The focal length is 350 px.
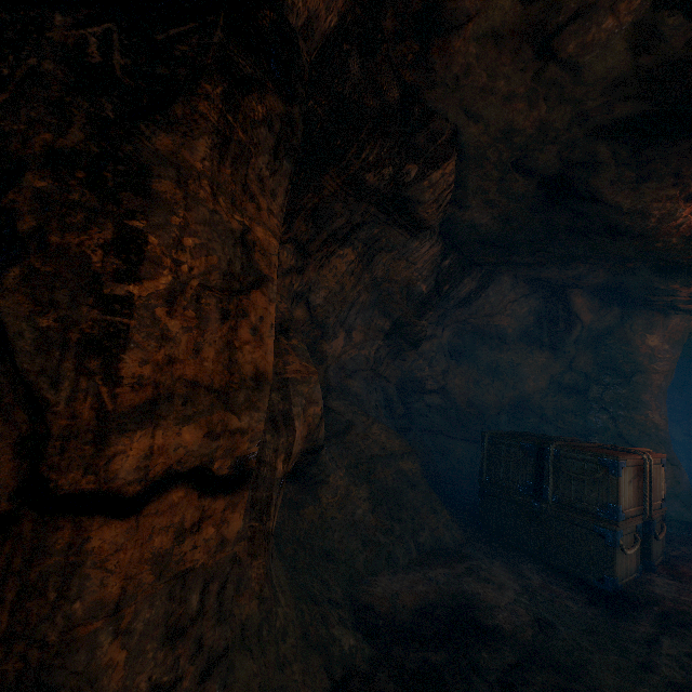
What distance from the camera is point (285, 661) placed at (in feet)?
7.93

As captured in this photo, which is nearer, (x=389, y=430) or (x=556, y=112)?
(x=556, y=112)

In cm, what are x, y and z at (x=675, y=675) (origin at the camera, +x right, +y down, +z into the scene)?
(292, 292, 307)

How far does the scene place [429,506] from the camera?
549 cm

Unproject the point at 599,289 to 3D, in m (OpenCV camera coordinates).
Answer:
(6.06, -1.36, 8.27)

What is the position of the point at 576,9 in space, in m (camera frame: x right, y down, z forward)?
(1.70, -2.48, 2.55)

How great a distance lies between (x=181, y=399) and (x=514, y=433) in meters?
6.25

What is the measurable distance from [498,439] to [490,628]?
3069 mm

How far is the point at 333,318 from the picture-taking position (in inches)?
221

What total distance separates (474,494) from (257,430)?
7.91 m

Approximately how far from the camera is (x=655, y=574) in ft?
16.6

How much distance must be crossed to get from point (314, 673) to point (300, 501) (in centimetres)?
195

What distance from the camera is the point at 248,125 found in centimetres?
201

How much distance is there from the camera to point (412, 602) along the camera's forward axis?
3773mm

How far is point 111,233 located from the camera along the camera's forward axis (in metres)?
1.51

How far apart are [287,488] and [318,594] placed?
1205mm

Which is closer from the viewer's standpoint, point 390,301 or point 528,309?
point 390,301

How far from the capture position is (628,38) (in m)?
2.71

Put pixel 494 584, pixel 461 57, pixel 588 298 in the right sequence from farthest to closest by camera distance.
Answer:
pixel 588 298, pixel 494 584, pixel 461 57

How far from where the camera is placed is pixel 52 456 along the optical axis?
132 centimetres

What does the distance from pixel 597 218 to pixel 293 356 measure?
14.3 ft

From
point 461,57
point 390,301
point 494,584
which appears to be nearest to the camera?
point 461,57
